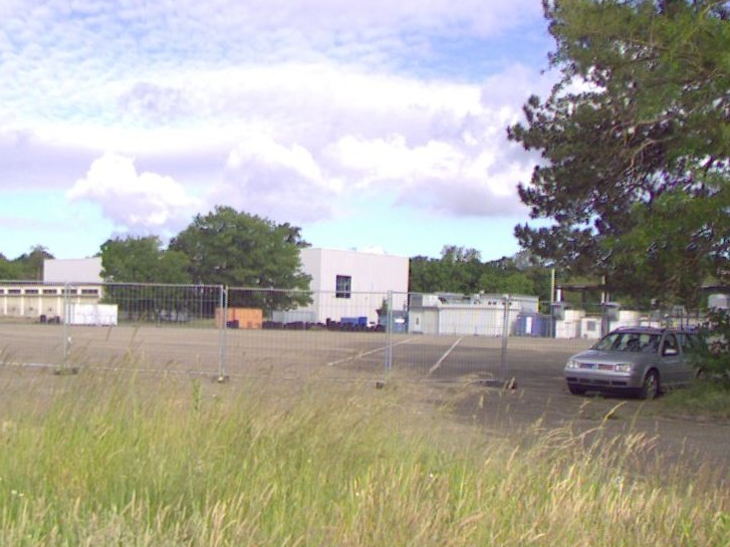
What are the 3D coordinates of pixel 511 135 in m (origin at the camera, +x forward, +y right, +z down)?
(27.10, 3.70, -3.39)

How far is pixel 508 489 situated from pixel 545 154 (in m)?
20.3

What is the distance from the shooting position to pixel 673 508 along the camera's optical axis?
6694 millimetres

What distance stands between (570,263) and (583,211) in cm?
161

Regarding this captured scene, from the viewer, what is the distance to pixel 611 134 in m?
28.0

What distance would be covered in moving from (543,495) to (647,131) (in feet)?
70.3

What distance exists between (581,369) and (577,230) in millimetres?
5235

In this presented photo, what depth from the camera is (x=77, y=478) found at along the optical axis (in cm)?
512

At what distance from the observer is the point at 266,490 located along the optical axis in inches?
245

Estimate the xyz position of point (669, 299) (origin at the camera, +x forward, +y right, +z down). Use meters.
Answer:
(26.15, 7.39, 0.69)

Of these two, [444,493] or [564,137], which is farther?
[564,137]

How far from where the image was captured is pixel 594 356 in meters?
21.3

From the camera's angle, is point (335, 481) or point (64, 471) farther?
point (335, 481)

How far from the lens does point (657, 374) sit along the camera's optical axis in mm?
21256

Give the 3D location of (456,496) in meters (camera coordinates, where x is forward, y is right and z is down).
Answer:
(6.72, 0.59, 1.44)

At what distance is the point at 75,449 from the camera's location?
15.4 ft

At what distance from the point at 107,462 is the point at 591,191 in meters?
21.8

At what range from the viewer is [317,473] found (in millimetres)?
5282

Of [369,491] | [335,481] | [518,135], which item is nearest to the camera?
[335,481]

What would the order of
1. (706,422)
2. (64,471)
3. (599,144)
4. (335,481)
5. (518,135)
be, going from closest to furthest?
(64,471), (335,481), (706,422), (599,144), (518,135)

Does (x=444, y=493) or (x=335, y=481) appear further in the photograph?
(x=444, y=493)

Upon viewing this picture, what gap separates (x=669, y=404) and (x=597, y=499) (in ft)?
41.1

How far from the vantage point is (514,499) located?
6.79 metres
